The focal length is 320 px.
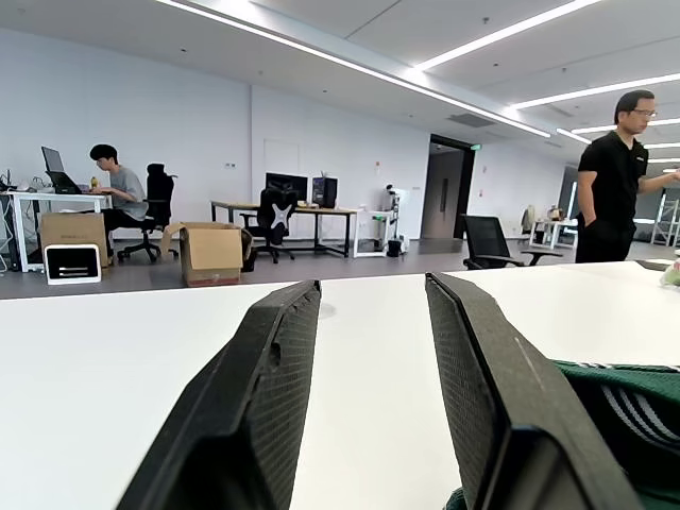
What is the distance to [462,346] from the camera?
0.067 meters

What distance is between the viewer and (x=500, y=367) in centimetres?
5.8

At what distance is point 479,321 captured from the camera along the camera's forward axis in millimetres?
67

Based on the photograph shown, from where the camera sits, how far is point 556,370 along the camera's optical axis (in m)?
0.059

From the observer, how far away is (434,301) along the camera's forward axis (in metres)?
0.088

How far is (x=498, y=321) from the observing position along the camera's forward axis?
6.8 cm

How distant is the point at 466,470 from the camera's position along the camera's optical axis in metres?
0.067

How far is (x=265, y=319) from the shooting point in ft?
0.228

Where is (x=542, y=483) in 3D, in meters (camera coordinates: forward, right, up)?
(0.051, 0.030, -0.034)

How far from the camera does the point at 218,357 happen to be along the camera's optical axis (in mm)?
63
